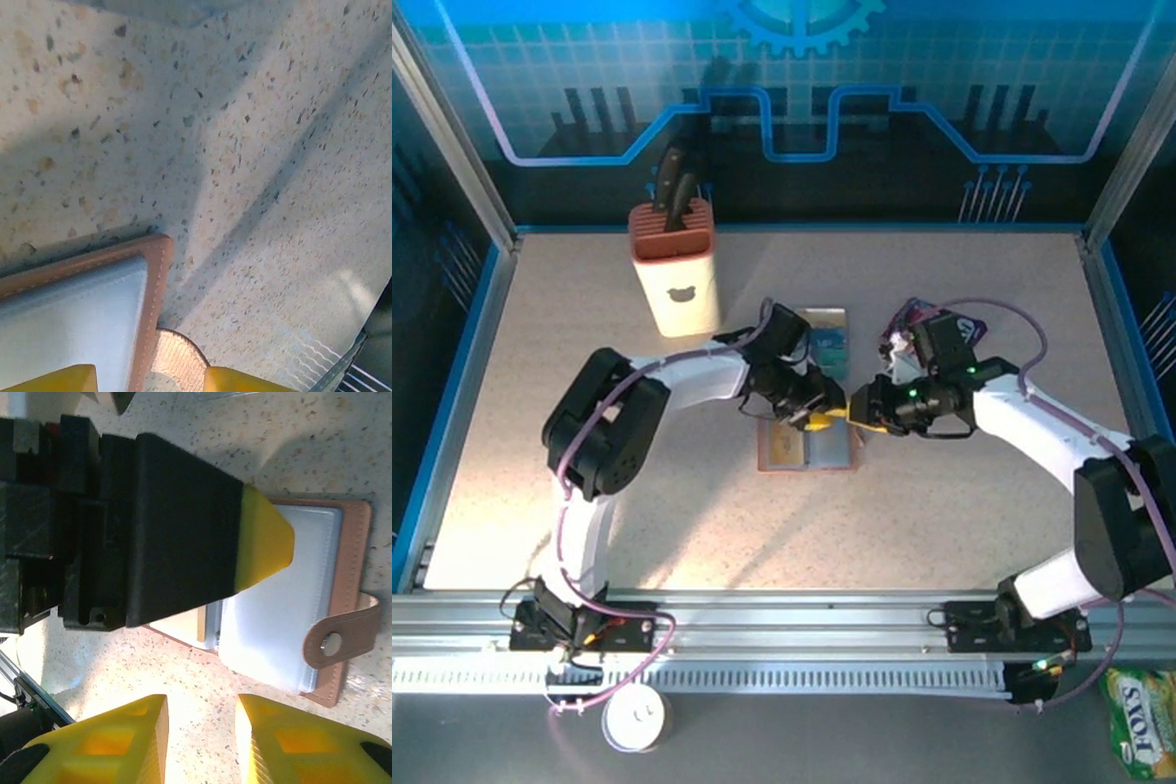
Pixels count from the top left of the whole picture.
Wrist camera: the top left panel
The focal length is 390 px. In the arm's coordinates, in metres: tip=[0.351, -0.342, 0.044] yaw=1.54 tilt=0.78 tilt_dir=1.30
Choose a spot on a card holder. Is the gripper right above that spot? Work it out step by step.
Card holder: pixel (53, 333)
Spot straight below the gripper: (96, 336)
Error right in the picture ≈ -0.011 m
Error up in the picture ≈ 0.010 m
Picture right, in the arm's axes = (cos(yaw), sin(yaw)) = (cos(1.54), sin(1.54)) = (0.031, 1.000)
Picture up, in the arm's axes = (-sin(yaw), cos(yaw)) = (-1.000, 0.031)
Move = error right × picture right + error up × picture up = -0.011 × (0.031, 1.000) + 0.010 × (-1.000, 0.031) = (-0.010, -0.011) m
Goal = tip + move = (0.351, -0.342) + (-0.010, -0.011) = (0.341, -0.353) m
Length of the move = √((-0.010)² + (-0.011)²) = 0.015 m
Lined up (within 0.02 m)? 0.015 < 0.02, so yes
